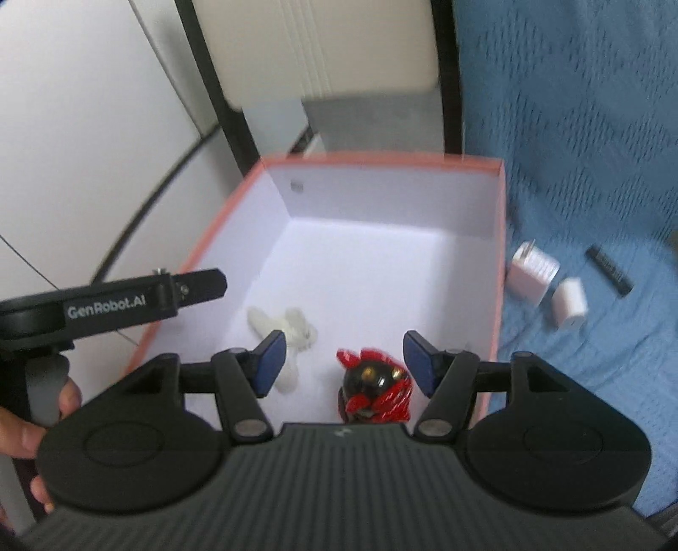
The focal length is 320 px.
[INFO] camera range to the point at (304, 192): 0.438 meters.
[INFO] nearest to cam (the point at (375, 513)|the point at (401, 158)): The point at (375, 513).
[INFO] the point at (519, 390) or the point at (86, 342) nearer camera: The point at (519, 390).
[INFO] range to the point at (504, 334): 0.303 meters.
[INFO] the point at (309, 280) depth estimate: 0.414 meters.
[INFO] spatial distance the point at (519, 390) to the point at (304, 192): 0.408 meters.
[INFO] the point at (309, 280) ↔ the point at (86, 342) distance: 0.358 meters.
[INFO] spatial distance the point at (504, 334) to the point at (401, 158): 0.226 meters.
